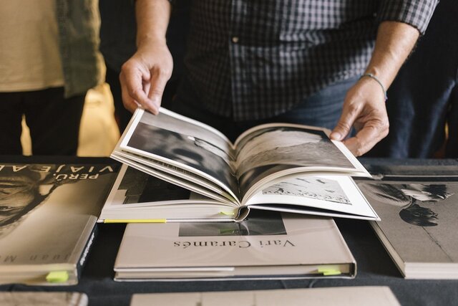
how far between the leather bracelet located at column 377, row 81 and the book page located at column 315, row 195
A. 946 mm
B. 176 mm
C. 308 mm
D. 540 mm
Answer: C
Let me know the depth of the book page located at column 315, row 195.
A. 1096 mm
B. 1981 mm
Answer: A
Checking: how far is the hardcover book cover located at column 235, row 249 from my camera right now?
A. 684 mm
B. 992 mm
C. 472 mm
D. 1437 mm
Answer: B
How far is the printed photograph located at column 288, row 150 from where the picture was taken?
A. 379 mm
B. 1149 mm
C. 2001 mm
D. 659 mm
Answer: B
I'm checking: the surface at column 183, row 177 further than 600 mm from the camera?
A. Yes
B. No
Answer: A
is the surface at column 446, row 109 more distant from the lens than the leather bracelet located at column 377, row 81
A. Yes
B. No
Answer: A
The surface at column 361, row 8 is it farther from camera than the surface at column 449, row 188?
A. No
B. Yes
Answer: B
